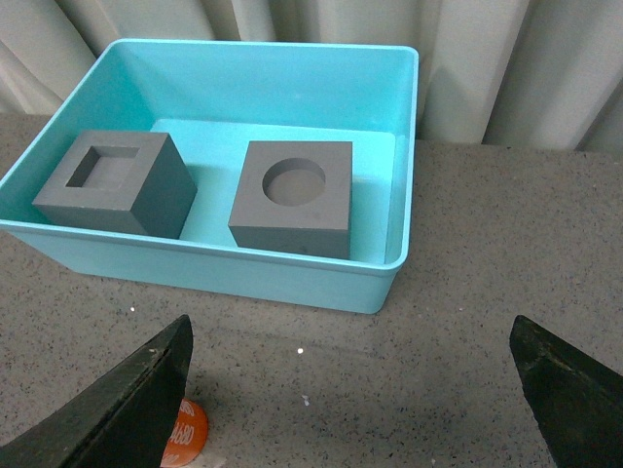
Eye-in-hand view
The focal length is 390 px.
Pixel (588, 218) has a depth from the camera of 35.9 cm.
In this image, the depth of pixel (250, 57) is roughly 39.1 cm.
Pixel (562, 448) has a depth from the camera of 8.3 cm.
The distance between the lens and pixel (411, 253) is 35.4 cm.
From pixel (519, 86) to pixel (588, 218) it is 15.3 cm.
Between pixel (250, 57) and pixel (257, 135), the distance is 8.8 cm.
